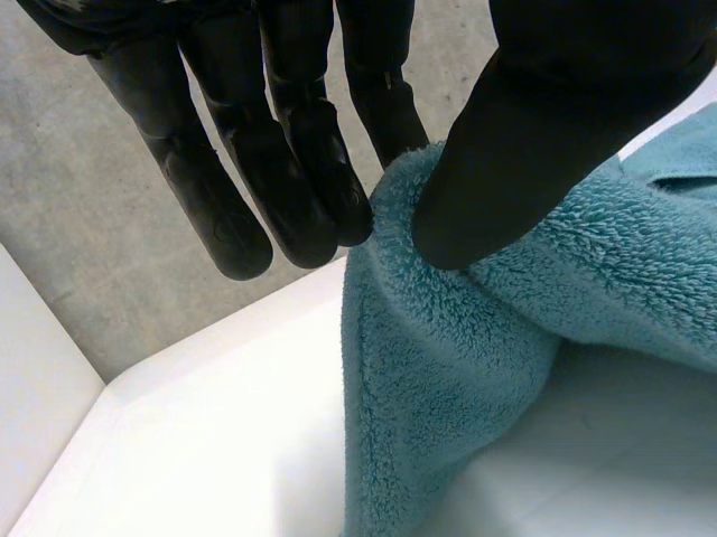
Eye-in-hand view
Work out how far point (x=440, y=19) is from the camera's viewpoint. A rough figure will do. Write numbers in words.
Six hundred sixty-four millimetres.

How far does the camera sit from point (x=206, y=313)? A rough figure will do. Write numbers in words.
Six hundred seventy millimetres.

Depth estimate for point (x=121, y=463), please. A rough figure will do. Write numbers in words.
Four hundred five millimetres.

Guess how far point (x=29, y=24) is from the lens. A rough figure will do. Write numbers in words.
Five hundred forty-one millimetres.

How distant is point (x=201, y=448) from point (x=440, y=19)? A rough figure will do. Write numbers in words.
Six hundred sixty-two millimetres.

